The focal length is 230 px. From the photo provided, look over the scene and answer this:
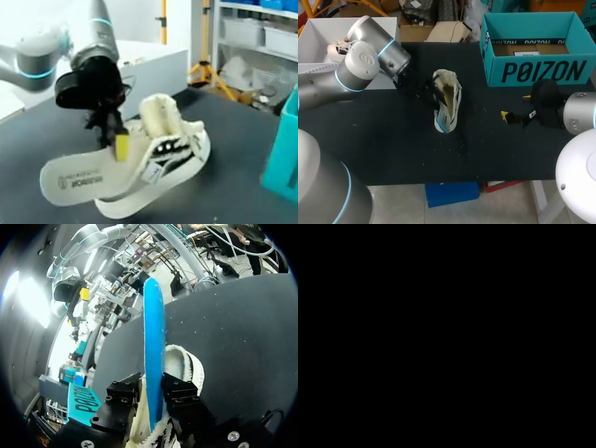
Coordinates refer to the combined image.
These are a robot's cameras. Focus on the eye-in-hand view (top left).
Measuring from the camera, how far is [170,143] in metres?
0.362

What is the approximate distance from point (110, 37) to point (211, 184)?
0.333 meters

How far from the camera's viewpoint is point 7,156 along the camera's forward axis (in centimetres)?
51.5

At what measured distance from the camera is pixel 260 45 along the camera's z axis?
6.822 ft

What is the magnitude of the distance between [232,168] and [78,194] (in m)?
0.287

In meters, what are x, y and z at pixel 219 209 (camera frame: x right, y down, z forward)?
(0.111, 0.155, 0.329)

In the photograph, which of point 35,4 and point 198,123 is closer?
point 198,123

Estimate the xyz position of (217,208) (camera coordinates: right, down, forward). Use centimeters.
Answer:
(11.0, 15.4, 33.1)

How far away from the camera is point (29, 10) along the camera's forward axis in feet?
4.299

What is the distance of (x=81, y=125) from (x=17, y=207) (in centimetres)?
29.0

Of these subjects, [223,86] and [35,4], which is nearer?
[35,4]

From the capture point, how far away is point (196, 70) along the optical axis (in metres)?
2.343

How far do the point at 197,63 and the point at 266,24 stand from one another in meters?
0.889

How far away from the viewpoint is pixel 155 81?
0.650 metres

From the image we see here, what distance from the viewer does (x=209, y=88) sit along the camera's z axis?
8.016 ft

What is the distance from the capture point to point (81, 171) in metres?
0.293

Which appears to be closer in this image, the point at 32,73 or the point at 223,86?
the point at 32,73
